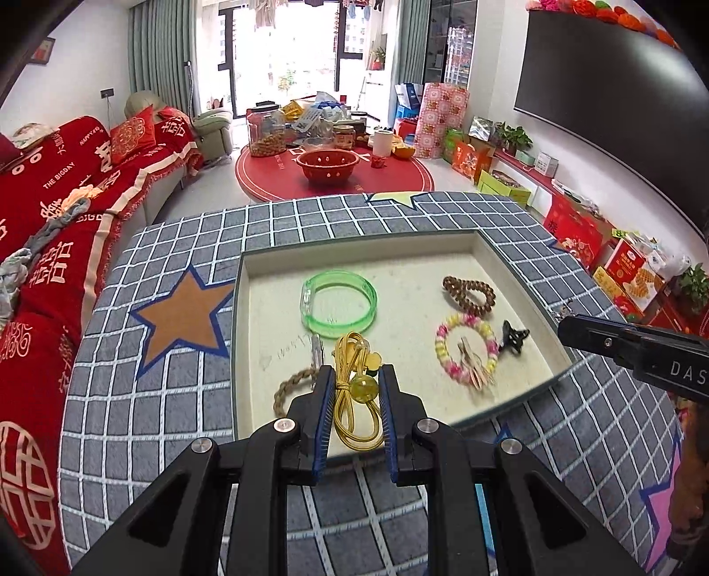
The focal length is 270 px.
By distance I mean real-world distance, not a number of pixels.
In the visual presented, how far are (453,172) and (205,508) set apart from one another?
8.234 ft

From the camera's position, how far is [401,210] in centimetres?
40.7

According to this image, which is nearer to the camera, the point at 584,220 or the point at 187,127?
the point at 584,220

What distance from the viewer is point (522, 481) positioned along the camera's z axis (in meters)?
0.049

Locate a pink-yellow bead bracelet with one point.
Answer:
(465, 350)

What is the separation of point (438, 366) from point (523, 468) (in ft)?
0.564

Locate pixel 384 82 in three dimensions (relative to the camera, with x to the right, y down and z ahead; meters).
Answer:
(0.343, -2.848, 2.664)

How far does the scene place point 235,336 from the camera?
0.201 m

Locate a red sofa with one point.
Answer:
(53, 213)

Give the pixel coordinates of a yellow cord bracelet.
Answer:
(355, 399)

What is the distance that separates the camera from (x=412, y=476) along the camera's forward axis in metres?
0.065

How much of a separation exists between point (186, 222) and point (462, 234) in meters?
0.415

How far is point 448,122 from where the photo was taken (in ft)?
6.606

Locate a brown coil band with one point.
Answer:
(470, 296)

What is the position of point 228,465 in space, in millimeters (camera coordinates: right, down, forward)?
(-38, 47, 63)

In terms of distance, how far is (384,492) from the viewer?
155mm

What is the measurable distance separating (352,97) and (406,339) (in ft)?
15.867

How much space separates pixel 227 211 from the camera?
1.270 ft

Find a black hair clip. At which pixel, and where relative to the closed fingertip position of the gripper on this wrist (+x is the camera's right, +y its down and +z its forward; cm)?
(514, 336), offset (14.9, -0.4, 9.8)

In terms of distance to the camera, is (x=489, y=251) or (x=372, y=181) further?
(x=372, y=181)

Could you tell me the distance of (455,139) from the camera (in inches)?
78.62

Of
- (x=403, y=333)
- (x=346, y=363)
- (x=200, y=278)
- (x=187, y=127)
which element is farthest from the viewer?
(x=187, y=127)

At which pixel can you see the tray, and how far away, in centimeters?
(403, 310), 26.3 centimeters
